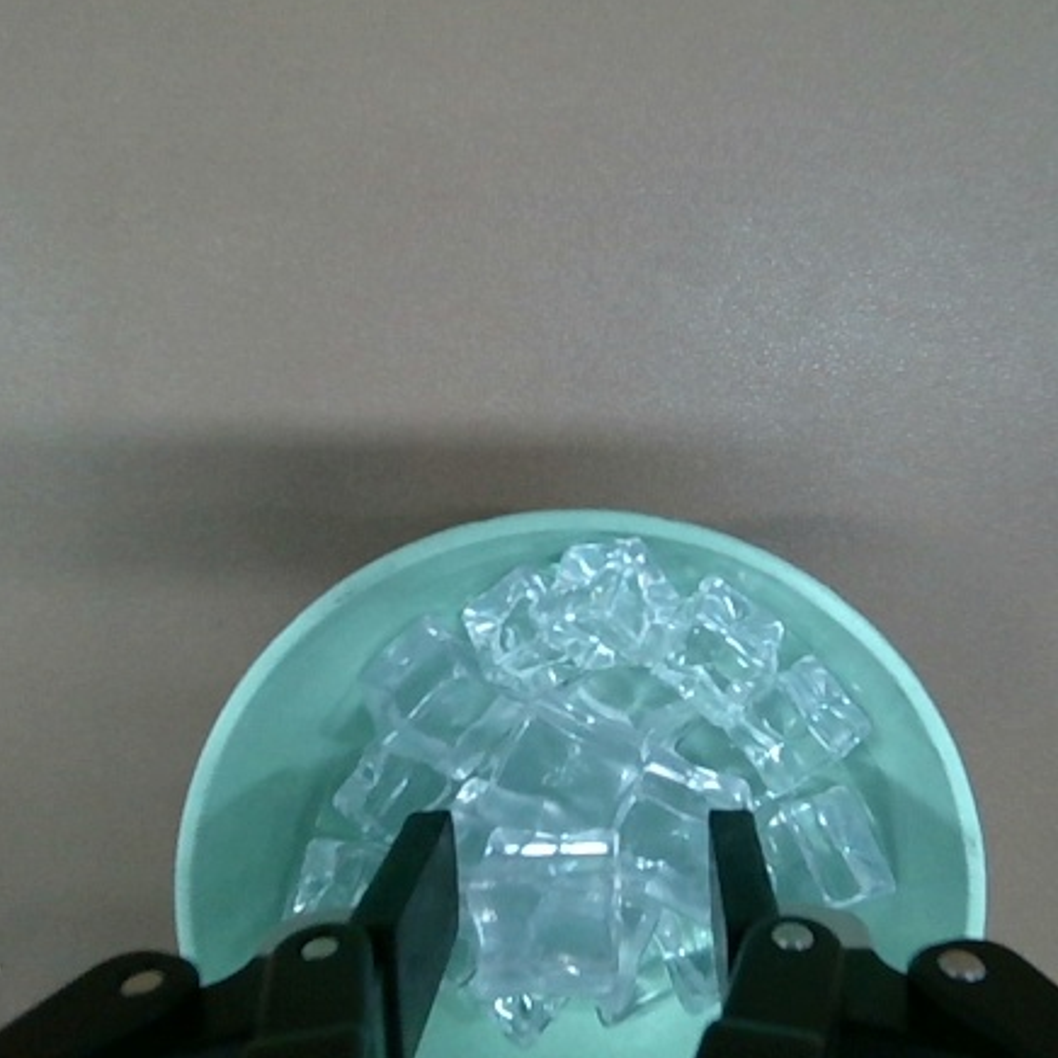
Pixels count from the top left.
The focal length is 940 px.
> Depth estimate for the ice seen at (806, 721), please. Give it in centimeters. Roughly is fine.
The ice seen at (806, 721) sits about 17 cm away.
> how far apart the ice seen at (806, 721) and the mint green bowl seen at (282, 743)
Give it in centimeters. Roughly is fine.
About 9 cm.
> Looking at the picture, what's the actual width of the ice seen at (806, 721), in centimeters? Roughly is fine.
About 2 cm, judging by the image.
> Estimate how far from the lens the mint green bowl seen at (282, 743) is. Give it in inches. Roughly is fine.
7 in from the camera.
